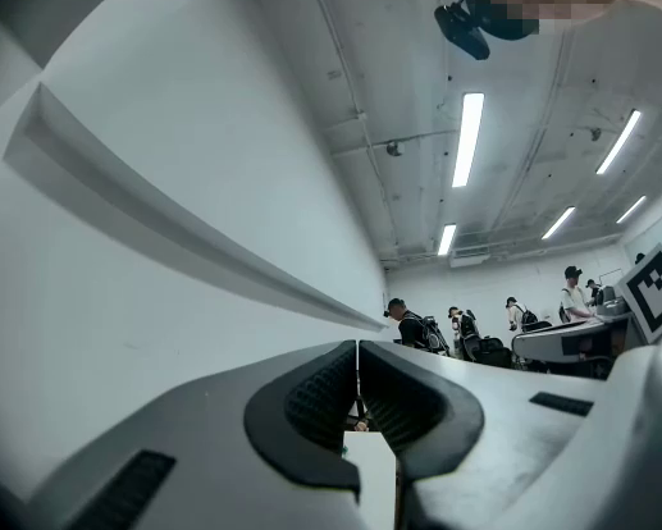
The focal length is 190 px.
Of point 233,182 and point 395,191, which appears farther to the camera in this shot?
point 395,191

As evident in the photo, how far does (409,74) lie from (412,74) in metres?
0.04

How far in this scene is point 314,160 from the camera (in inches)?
60.26

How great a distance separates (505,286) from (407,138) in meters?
4.58

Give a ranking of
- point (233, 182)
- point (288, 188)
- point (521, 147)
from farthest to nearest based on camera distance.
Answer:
point (521, 147)
point (288, 188)
point (233, 182)

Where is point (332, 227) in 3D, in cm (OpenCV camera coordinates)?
(0.8, -35.0, 177.4)

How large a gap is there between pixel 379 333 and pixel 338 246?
2722 millimetres

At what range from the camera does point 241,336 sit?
0.88 meters

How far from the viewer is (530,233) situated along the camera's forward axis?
3385 millimetres

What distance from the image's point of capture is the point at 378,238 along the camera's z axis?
3.74 m

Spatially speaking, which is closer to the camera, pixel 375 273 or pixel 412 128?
pixel 412 128

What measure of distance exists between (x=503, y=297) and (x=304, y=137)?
5.41m

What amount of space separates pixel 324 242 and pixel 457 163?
1.70 meters

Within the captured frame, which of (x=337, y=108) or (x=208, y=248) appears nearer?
(x=208, y=248)

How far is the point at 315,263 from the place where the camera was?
1.37m

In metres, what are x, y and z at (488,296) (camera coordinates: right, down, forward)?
(3.854, 0.867, 3.877)

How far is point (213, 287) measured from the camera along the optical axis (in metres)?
0.78

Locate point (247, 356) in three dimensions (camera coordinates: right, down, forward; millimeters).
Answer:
(-410, 448, 890)

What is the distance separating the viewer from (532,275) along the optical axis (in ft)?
11.53

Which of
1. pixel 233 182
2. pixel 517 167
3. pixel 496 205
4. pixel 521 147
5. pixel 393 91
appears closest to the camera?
pixel 233 182

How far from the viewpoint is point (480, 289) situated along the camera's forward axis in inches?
157.40

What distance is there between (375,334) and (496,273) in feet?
11.67

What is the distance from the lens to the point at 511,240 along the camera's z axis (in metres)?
3.54
